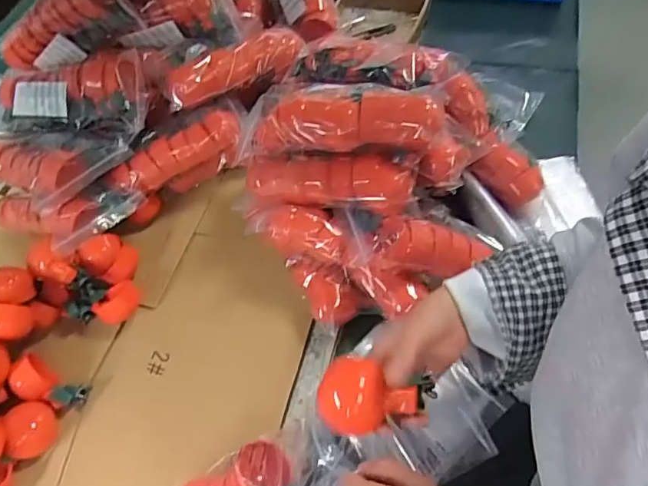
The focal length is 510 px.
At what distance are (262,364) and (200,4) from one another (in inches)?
22.50

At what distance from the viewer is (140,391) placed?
679mm

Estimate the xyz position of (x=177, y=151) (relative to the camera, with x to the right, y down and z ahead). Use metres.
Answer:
(-0.224, -0.140, 0.768)

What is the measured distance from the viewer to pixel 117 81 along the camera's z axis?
0.74 metres

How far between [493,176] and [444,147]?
17.8 centimetres

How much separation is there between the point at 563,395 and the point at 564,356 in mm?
25

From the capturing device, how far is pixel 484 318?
1.515ft

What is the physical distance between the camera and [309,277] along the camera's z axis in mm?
684

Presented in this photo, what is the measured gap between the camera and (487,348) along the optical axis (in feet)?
1.59

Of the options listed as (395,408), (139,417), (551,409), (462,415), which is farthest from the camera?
(139,417)

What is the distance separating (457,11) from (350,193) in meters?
0.67

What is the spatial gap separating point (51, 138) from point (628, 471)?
0.81 metres

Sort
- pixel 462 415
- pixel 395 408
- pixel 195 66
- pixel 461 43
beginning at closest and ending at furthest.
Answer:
1. pixel 395 408
2. pixel 462 415
3. pixel 195 66
4. pixel 461 43

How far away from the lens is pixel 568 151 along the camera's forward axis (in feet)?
2.76

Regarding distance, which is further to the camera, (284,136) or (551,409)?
(284,136)

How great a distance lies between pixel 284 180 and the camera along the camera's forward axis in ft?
2.23

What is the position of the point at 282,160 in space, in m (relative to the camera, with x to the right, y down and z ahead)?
(-0.056, -0.112, 0.684)

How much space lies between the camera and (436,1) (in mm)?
1065

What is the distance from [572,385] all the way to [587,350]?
0.03 meters

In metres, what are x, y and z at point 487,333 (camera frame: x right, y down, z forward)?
(0.150, 0.084, 0.472)

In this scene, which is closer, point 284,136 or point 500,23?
point 284,136

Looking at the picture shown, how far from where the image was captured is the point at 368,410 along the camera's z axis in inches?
16.90

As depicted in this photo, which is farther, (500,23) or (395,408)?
(500,23)
